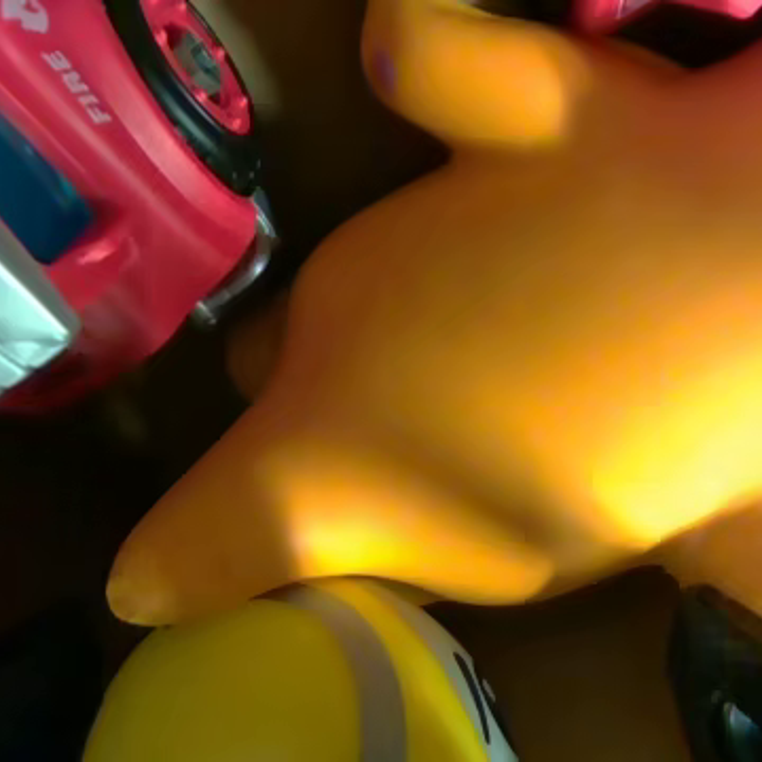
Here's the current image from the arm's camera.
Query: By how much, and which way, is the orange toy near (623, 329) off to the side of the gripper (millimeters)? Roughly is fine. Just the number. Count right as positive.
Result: 28
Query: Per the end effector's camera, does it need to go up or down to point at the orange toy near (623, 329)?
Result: up
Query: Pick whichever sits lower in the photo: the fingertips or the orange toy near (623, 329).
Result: the fingertips
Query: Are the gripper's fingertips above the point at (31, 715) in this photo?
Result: yes
